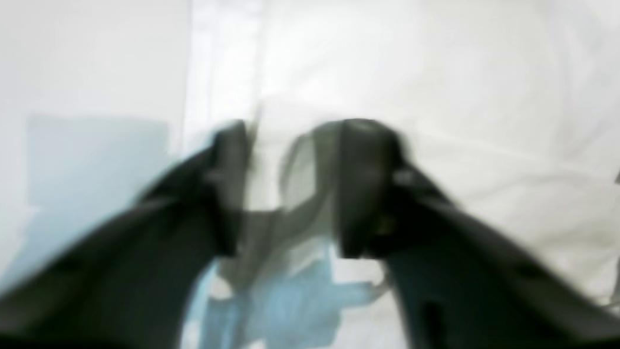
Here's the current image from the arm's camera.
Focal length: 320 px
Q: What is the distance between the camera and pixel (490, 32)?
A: 14.5 centimetres
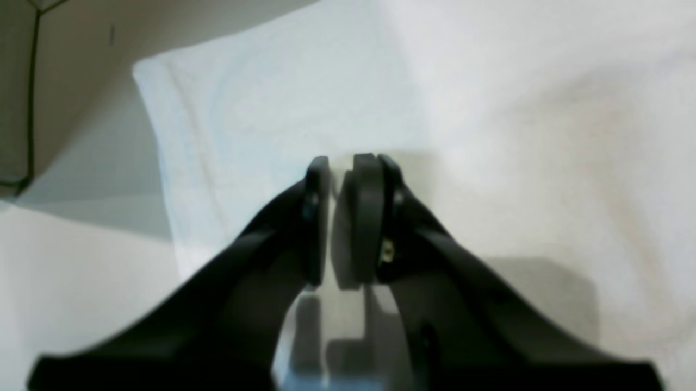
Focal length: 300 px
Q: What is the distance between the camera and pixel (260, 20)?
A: 14.3 centimetres
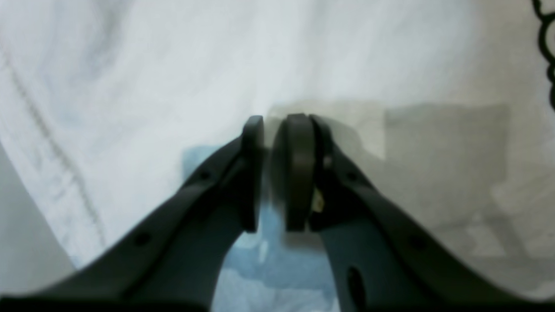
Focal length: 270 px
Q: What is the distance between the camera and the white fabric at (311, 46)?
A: 12.0 centimetres
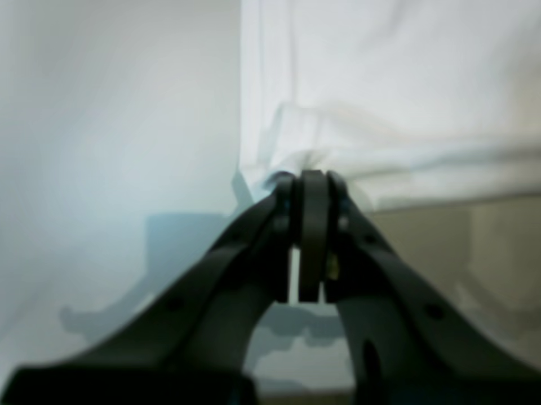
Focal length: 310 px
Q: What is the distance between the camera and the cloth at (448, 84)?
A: 16.0 centimetres
